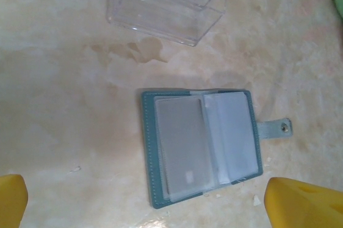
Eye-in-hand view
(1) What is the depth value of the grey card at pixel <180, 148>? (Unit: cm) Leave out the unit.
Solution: 22.7
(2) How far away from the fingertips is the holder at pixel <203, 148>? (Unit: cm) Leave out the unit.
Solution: 15.8
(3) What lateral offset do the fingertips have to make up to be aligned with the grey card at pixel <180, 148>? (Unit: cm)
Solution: 3.3 to the right
